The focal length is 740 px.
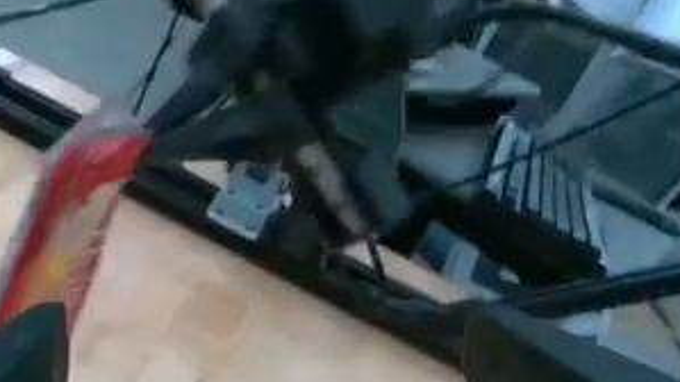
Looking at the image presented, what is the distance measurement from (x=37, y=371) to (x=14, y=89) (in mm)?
655

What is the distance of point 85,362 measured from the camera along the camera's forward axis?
432mm

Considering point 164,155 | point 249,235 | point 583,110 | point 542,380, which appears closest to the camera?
point 542,380

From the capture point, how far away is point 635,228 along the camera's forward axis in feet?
3.857

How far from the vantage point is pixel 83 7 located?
3.864 meters

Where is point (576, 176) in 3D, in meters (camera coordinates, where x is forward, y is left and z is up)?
(1.156, -0.334, 0.021)

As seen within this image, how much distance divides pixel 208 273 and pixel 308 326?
0.092 m

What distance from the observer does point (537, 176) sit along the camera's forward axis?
101.7 cm

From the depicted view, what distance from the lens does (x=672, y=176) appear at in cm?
177.6

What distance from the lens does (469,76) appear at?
1255 mm

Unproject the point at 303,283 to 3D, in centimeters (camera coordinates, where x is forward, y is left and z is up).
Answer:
(65.3, 3.5, -8.1)

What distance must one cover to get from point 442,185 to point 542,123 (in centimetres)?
66.7

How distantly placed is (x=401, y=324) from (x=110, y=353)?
291mm

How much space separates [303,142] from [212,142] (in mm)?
42

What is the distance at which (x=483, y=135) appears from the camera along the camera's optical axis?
1212 millimetres

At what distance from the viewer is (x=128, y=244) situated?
0.570 meters

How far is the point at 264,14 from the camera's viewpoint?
342 mm

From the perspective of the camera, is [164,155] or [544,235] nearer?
[164,155]

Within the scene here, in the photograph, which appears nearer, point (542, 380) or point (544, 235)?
point (542, 380)

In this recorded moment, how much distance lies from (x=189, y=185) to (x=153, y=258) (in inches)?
4.91

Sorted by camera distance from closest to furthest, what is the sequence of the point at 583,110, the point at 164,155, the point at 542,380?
the point at 542,380 < the point at 164,155 < the point at 583,110

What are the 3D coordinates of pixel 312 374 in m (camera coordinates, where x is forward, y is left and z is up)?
(0.549, 0.022, -0.135)
